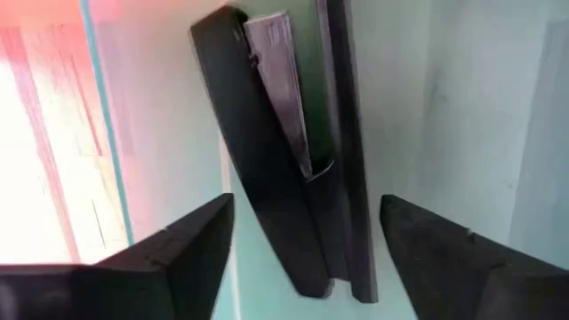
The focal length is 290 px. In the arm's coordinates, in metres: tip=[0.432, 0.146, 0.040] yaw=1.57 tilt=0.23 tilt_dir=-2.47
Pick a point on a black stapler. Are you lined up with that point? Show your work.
Black stapler: pixel (283, 151)
Spot straight below the gripper: (313, 212)
Offset right in the picture ≈ -0.010 m
Offset up in the picture ≈ 0.025 m
Picture right, in the arm's axes = (cos(yaw), sin(yaw)) = (cos(1.57), sin(1.57)) = (0.001, 1.000)
Picture up, in the arm's axes = (-sin(yaw), cos(yaw)) = (-1.000, 0.001)
Move = offset right * picture right + offset up * picture up = -0.010 * (0.001, 1.000) + 0.025 * (-1.000, 0.001) = (-0.025, -0.010) m
Goal = tip + move = (0.432, 0.146) + (-0.025, -0.010) = (0.407, 0.136) m
Distance to move = sqrt((-0.025)^2 + (-0.010)^2) = 0.027 m
Lined up (within 0.02 m)? 0.027 >= 0.02, so no
